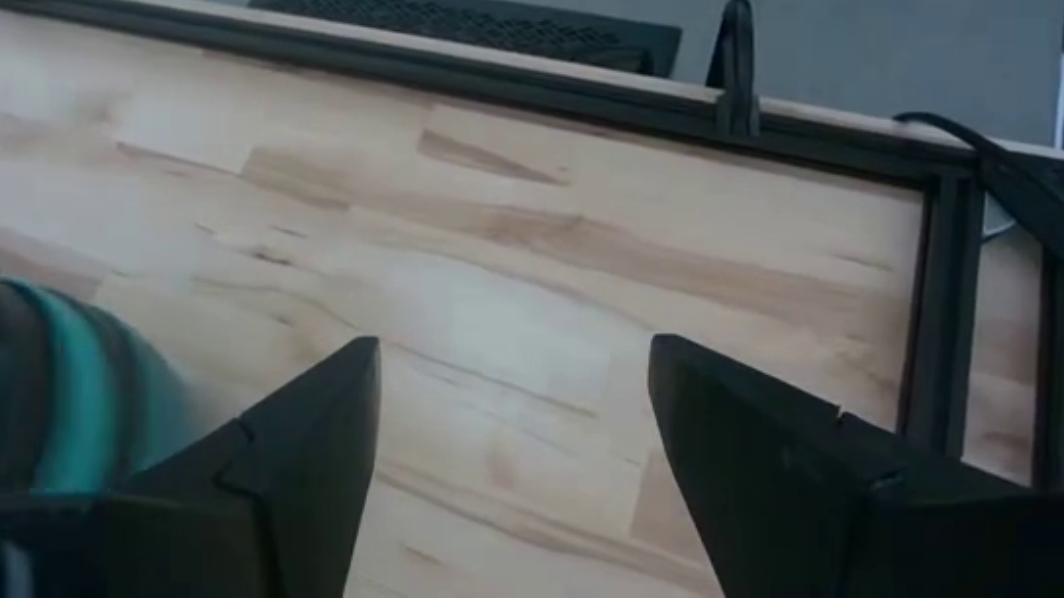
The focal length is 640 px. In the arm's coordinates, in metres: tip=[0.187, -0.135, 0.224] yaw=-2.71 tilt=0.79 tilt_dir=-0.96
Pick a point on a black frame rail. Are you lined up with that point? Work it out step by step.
Black frame rail: pixel (951, 173)
Where the gripper would land if it went straight down: (559, 473)
Error right in the picture ≈ 0.219 m
Error up in the picture ≈ 0.147 m
Picture right, in the arm's axes = (cos(yaw), sin(yaw)) = (cos(-2.71), sin(-2.71)) = (-0.908, -0.418)
Picture up, in the arm's axes = (-sin(yaw), cos(yaw)) = (0.418, -0.908)
Move = error right × picture right + error up × picture up = 0.219 × (-0.908, -0.418) + 0.147 × (0.418, -0.908) = (-0.137, -0.225) m
Target = tip + move = (0.187, -0.135) + (-0.137, -0.225) = (0.050, -0.360) m
Length of the move = √((-0.137)² + (-0.225)²) = 0.263 m
Lined up (within 0.02 m)? 0.263 ≥ 0.02, so no
